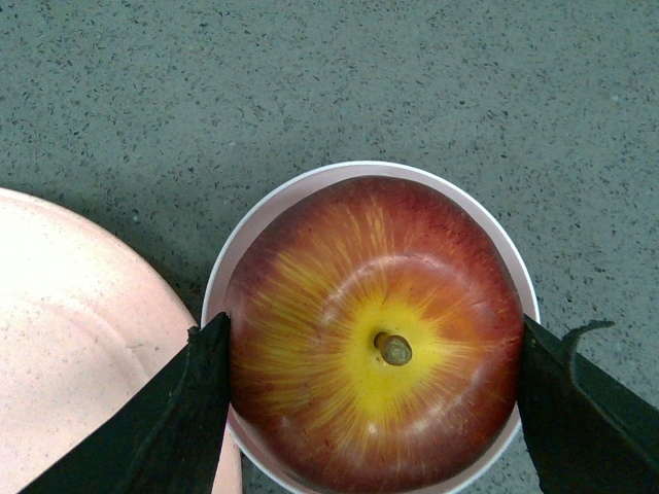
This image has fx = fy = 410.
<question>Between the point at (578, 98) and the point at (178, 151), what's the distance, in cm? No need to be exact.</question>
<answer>Approximately 22 cm.</answer>
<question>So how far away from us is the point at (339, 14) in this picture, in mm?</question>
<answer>Approximately 224 mm.</answer>
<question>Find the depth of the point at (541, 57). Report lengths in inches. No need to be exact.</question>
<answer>Approximately 9 in.</answer>
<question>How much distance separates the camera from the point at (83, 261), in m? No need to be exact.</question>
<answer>Approximately 0.16 m.</answer>
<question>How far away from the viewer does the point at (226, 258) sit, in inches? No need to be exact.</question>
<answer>Approximately 5 in.</answer>
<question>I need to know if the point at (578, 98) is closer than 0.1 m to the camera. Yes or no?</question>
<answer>No.</answer>
